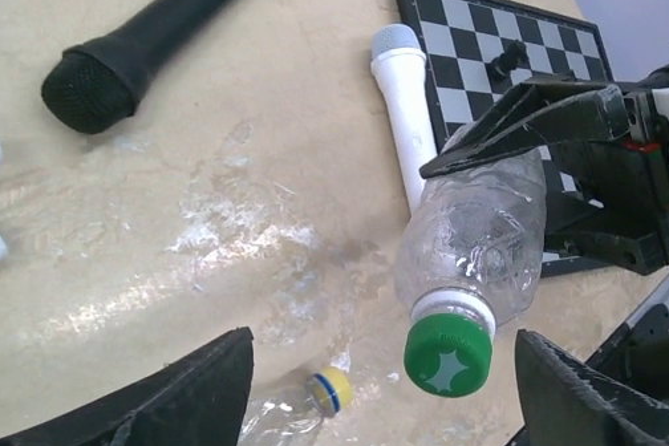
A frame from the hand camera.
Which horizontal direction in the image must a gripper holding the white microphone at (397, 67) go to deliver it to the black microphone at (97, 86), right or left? left
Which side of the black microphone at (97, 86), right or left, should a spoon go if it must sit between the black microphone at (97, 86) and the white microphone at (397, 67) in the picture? right
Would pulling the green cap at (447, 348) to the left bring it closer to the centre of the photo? yes
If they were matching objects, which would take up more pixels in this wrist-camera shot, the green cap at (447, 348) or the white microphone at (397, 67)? the green cap
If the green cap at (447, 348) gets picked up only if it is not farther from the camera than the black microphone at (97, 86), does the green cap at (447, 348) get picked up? yes
